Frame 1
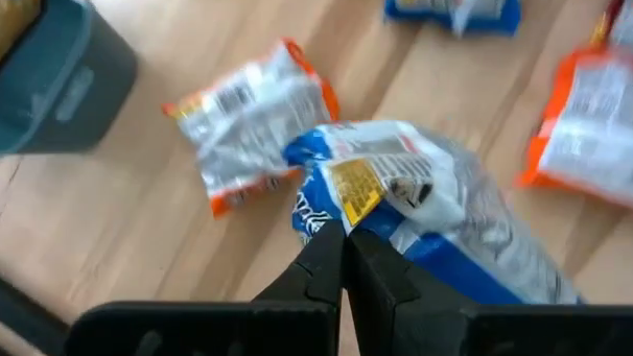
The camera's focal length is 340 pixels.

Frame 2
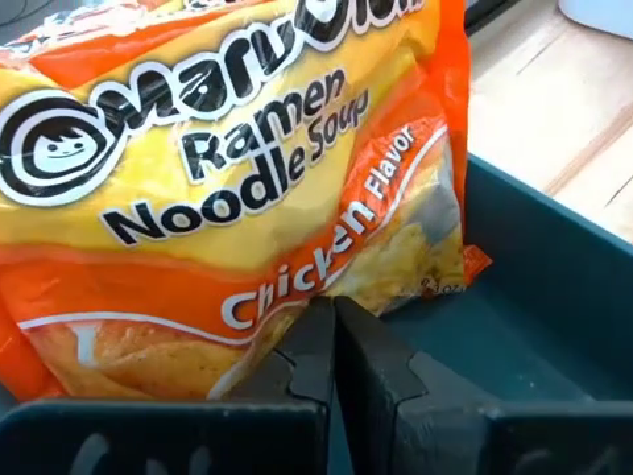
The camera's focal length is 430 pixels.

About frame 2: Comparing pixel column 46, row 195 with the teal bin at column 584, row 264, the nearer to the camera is pixel column 46, row 195.
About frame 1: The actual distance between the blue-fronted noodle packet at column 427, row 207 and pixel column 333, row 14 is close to 25.3 centimetres.
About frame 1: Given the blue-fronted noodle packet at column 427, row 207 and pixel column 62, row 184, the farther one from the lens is pixel column 62, row 184.
